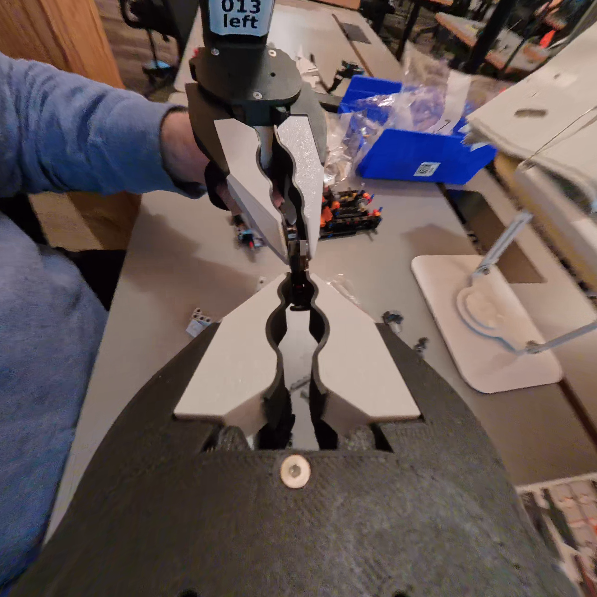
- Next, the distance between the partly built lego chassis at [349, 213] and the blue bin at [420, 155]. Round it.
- distance from the partly built lego chassis at [349, 213] to the blue bin at [420, 155] is roughly 22 centimetres
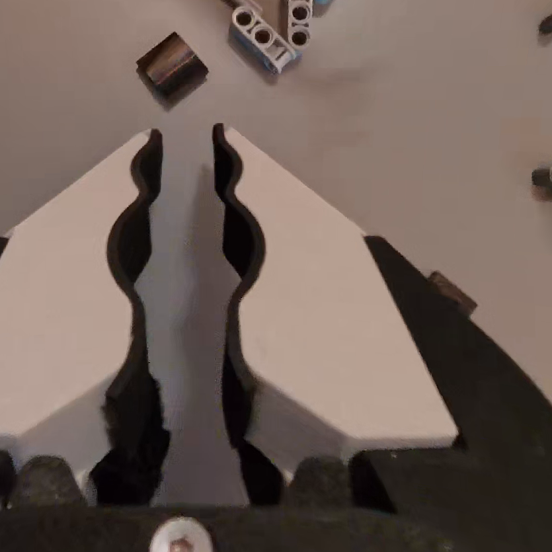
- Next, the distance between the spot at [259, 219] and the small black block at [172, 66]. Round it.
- distance from the spot at [259, 219] to the small black block at [172, 66] is roughly 8 centimetres
